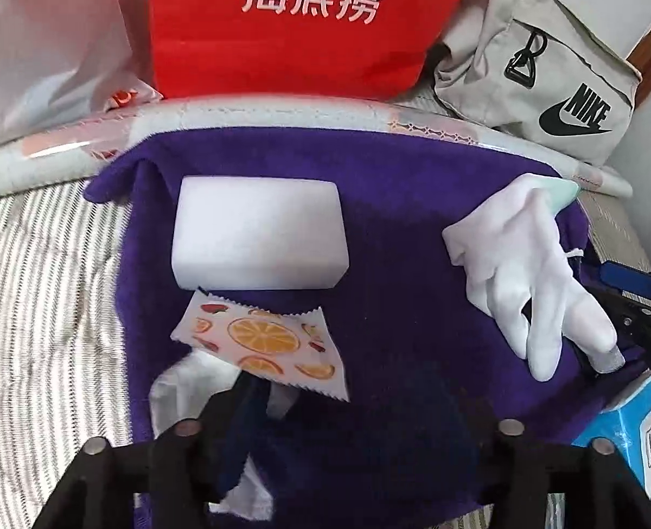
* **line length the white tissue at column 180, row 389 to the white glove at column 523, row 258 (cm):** 18
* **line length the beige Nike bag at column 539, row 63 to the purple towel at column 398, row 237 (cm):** 24
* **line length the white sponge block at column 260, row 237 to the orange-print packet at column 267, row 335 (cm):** 4
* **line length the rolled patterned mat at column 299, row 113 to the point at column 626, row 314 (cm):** 23
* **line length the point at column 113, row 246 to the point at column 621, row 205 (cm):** 64
